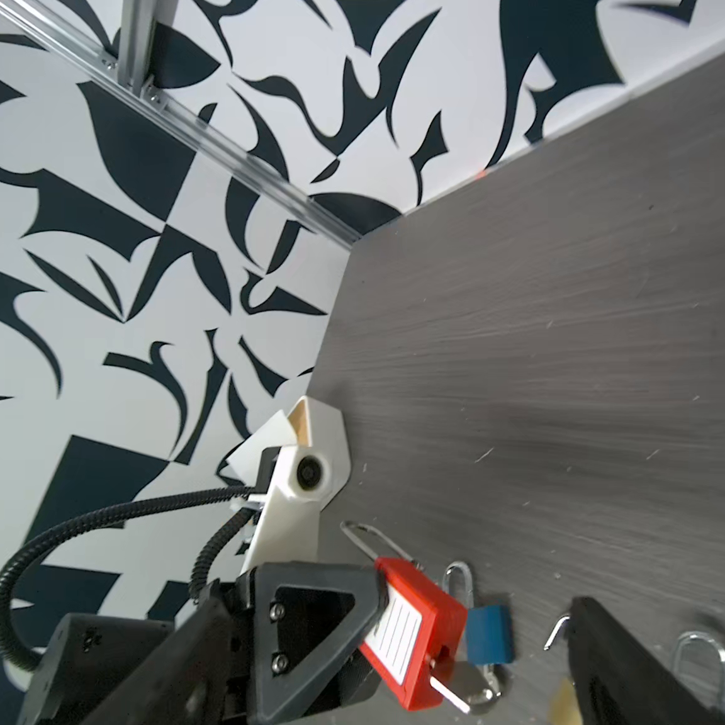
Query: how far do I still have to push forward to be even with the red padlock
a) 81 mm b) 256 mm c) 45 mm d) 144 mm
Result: c)
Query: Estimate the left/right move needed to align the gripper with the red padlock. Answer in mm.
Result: 7 mm right
